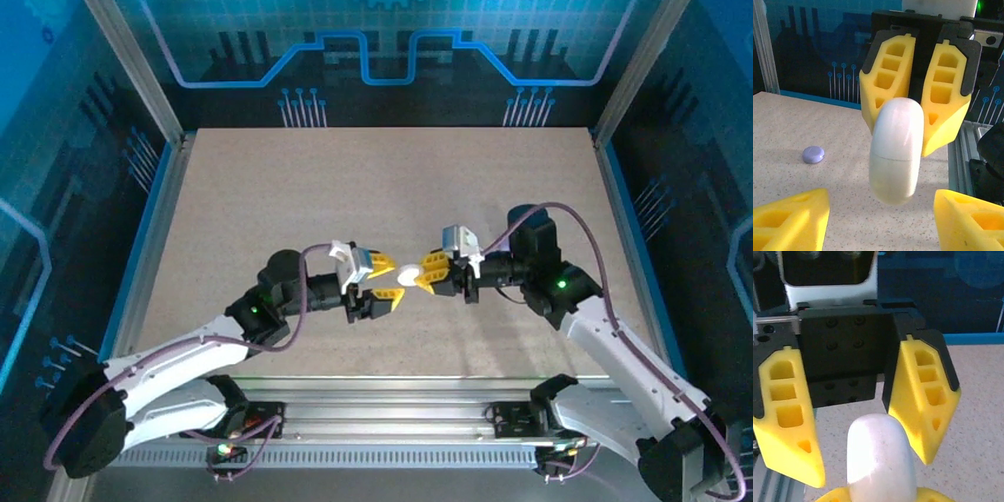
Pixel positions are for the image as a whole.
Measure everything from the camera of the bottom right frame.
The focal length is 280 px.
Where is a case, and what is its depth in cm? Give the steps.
Pixel: (879, 485)
Edges: (848, 491), (916, 482)
Size in the image = sqrt((916 - 848)^2 + (491 - 482)^2) = 69 px
True size: about 2.0 cm
Distance = focal length * true size / size in the image = 280 * 2.0 / 69 = 8.1 cm
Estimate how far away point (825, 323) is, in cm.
15.2
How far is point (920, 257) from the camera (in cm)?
66.5
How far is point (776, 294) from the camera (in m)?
0.260
